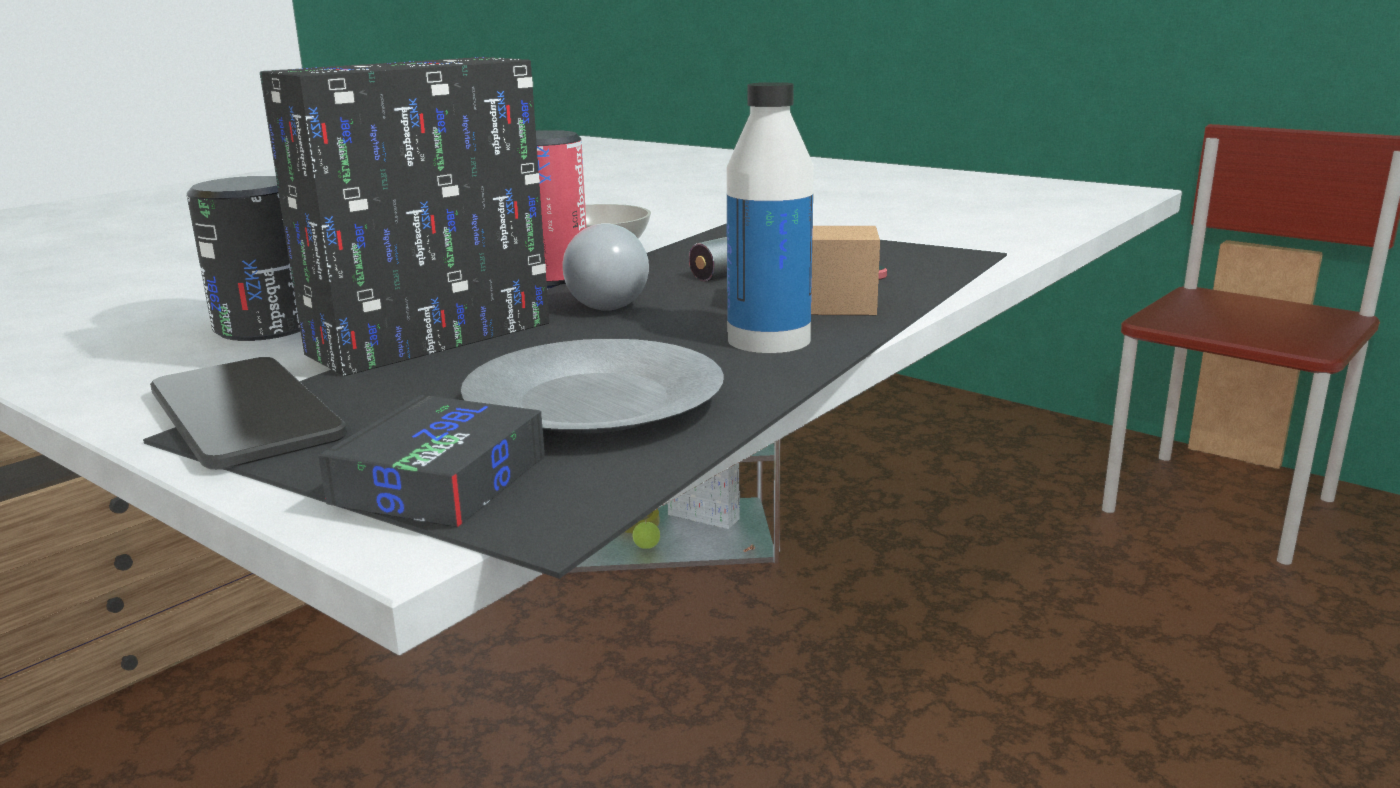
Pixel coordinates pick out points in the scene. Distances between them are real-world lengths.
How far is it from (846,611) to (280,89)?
5.540ft

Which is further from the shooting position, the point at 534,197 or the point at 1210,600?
the point at 1210,600

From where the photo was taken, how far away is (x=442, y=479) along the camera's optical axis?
1.605 ft

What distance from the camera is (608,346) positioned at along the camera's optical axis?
702mm

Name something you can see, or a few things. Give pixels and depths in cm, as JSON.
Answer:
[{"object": "box", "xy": [408, 205], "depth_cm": 69.7}, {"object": "bottle", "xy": [769, 227], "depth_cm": 69.6}]

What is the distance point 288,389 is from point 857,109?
9.282 ft

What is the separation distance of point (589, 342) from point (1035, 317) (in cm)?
257.1

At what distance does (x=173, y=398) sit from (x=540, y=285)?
0.26 metres

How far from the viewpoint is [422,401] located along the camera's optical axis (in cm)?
57.5

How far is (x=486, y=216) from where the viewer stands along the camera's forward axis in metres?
0.74

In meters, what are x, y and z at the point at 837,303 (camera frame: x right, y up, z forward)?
(0.104, 0.068, 0.803)

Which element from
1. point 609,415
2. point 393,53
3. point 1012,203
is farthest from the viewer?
point 393,53

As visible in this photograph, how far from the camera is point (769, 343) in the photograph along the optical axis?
724mm

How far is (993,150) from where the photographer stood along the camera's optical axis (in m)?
2.99

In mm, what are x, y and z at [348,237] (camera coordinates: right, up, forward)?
(-223, 99, 674)

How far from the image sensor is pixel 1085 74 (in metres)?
2.77

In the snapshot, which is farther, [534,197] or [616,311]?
[616,311]

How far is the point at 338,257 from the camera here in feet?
2.21
